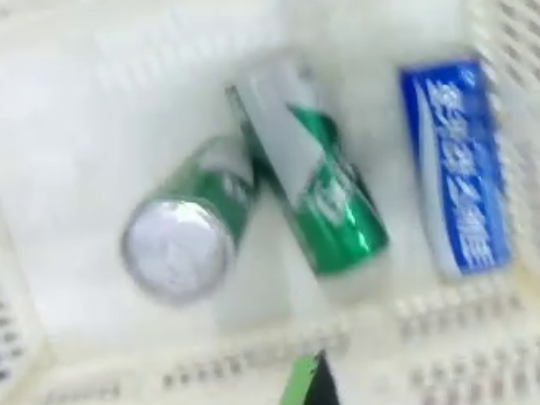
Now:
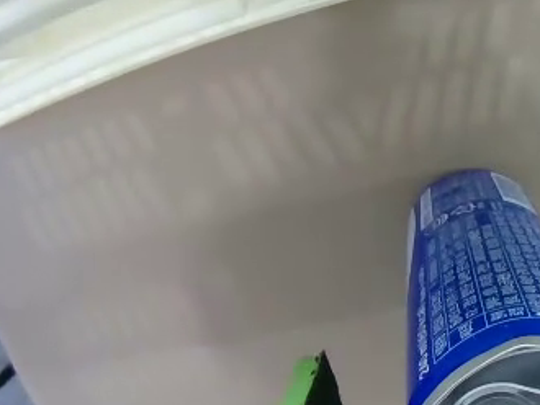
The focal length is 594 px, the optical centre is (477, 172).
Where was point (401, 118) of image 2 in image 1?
hidden
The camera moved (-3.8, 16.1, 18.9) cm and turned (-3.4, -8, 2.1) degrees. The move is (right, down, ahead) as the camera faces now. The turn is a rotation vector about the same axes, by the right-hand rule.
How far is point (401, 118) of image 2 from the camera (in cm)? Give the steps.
In image 1: hidden, so can't triangulate
Depth by eye ≈ 22.9 cm
